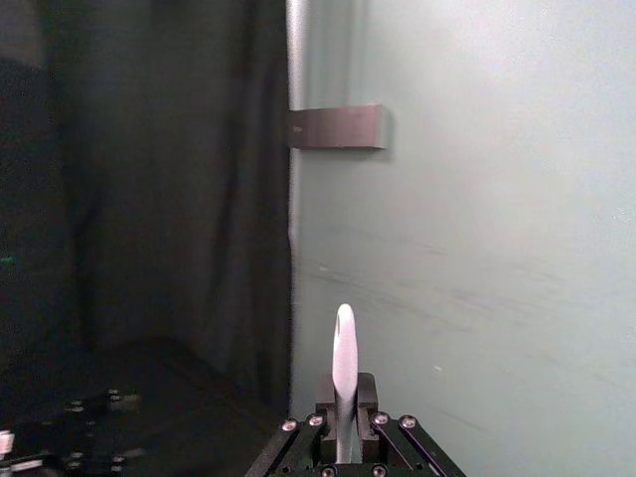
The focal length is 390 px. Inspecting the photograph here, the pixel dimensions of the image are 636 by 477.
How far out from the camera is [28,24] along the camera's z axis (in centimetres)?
69.1

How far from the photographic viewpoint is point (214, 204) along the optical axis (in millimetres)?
958

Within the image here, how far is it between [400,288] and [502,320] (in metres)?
0.212

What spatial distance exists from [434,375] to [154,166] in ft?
2.482

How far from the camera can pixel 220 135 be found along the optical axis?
92.6 cm

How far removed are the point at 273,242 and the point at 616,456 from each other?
78.7cm

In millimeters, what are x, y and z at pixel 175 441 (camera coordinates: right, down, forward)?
(-223, 318, 610)

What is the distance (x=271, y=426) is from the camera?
0.651 metres

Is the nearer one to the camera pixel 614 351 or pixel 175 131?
pixel 614 351

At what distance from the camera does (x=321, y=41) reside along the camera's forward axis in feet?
2.977

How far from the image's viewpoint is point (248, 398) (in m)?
0.730

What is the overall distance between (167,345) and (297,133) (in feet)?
1.974

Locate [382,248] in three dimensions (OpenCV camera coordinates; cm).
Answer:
(14.3, 2.1, 86.8)

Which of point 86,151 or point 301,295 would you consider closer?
point 86,151

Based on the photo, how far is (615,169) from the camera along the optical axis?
575mm

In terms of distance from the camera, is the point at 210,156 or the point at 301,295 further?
the point at 301,295

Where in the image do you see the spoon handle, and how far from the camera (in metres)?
(345, 369), 0.148 metres

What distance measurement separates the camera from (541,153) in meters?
0.637
